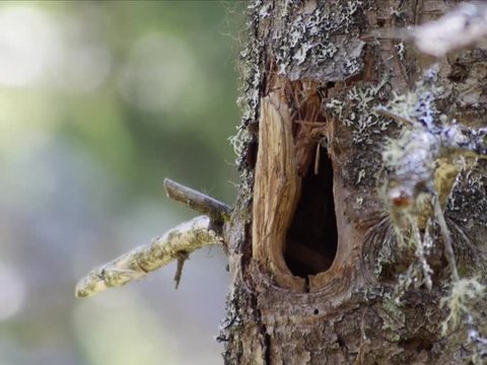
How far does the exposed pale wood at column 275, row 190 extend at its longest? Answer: It's 11.8 centimeters long.
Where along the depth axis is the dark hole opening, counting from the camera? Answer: The dark hole opening sits about 92.0 centimeters away.
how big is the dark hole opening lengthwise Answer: It comes to about 8.4 centimeters.
